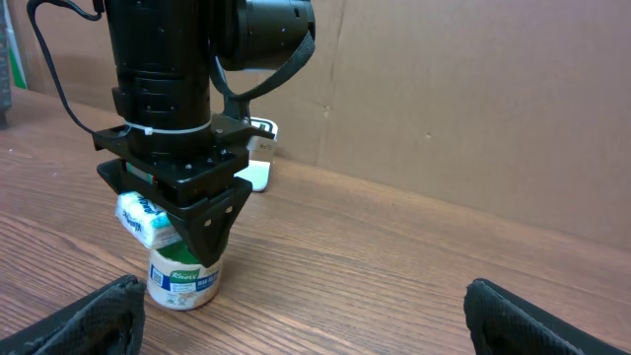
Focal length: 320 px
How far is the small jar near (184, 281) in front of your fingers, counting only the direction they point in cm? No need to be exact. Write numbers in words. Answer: Thirteen centimetres
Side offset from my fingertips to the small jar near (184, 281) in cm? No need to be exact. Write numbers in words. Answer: Left: eleven centimetres
